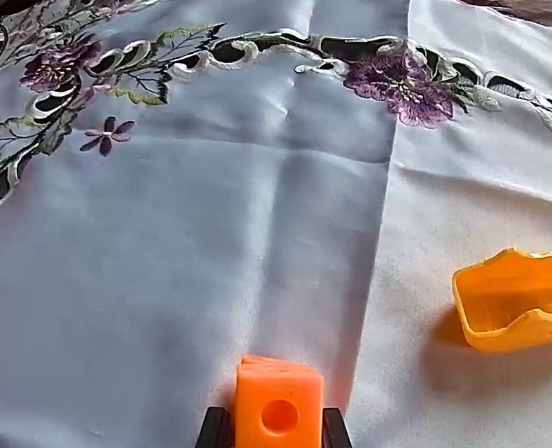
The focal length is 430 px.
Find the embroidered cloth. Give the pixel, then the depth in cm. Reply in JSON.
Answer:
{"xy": [148, 253], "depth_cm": 16.0}

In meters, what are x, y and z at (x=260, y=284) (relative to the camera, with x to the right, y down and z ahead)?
(-0.006, 0.021, 0.149)

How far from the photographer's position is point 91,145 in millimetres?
198

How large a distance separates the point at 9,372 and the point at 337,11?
27.9 centimetres

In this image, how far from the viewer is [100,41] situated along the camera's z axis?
0.904 feet

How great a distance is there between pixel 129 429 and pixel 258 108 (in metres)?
0.153

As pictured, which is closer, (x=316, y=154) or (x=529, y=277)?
(x=529, y=277)

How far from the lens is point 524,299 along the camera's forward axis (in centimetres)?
13.8

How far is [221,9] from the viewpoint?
0.279 m

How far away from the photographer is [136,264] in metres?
0.157

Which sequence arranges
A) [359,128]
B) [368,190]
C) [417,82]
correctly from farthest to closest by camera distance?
[417,82] > [359,128] > [368,190]

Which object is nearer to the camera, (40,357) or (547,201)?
(40,357)

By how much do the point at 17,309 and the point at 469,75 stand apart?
254 millimetres

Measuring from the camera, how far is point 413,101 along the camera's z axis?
0.675 feet

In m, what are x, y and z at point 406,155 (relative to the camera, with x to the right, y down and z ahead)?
(0.057, -0.031, 0.183)

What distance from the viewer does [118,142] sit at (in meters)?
0.198

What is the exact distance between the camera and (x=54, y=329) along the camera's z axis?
14.3 centimetres

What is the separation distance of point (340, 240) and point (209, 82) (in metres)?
0.120
